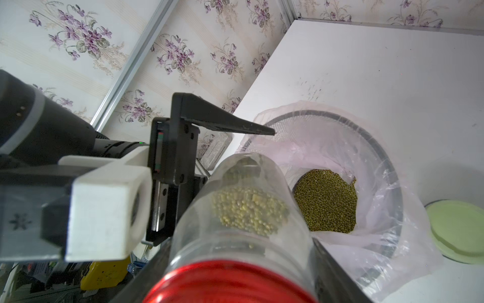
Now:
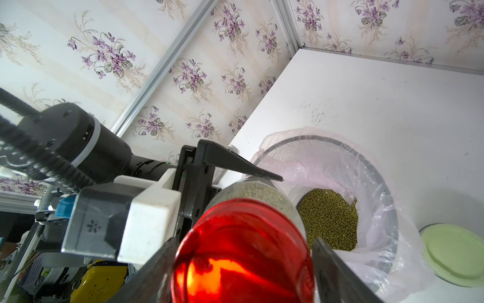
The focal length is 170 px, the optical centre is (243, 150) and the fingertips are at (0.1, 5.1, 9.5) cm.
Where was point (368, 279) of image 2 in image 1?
[368, 264]
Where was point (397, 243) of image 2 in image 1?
[401, 225]
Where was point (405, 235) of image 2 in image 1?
[411, 216]
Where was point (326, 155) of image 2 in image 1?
[323, 132]
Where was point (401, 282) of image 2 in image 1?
[405, 266]
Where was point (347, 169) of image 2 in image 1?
[346, 146]
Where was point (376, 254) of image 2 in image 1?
[377, 237]
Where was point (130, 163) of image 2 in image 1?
[95, 146]
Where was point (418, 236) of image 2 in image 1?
[425, 217]
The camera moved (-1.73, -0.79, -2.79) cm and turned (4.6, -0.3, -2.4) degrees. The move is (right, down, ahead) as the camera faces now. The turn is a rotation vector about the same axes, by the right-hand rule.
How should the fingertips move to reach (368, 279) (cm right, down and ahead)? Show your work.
Match in image 1: (368, 264)
Lens distortion: small, but non-square pixels can throw off triangulation
Depth by eye: about 18.7 cm
Right of the camera: about 13.8 cm
Down from the camera: about 13.3 cm
From the fingertips = (right, down, depth) - fingertips = (13.8, 13.3, 18.7) - (0.1, 5.1, 9.5) = (13.7, 8.2, 9.2) cm
Between the fingers? no
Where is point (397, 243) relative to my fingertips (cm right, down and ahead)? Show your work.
Match in image 1: (401, 225)
Lens distortion: small
Corrected for the turn = (401, 225) rotated by (-4.6, 0.3, 2.4) degrees = (406, 249)
Parallax in x = 406 - 397 = 9 px, too small to triangulate
Depth by eye: about 18.6 cm
Right of the camera: about 16.9 cm
Down from the camera: about 9.6 cm
From the fingertips = (right, down, depth) - fingertips = (16.9, 9.6, 18.6) - (0.1, 5.1, 9.5) = (16.8, 4.5, 9.1) cm
Between the fingers? no
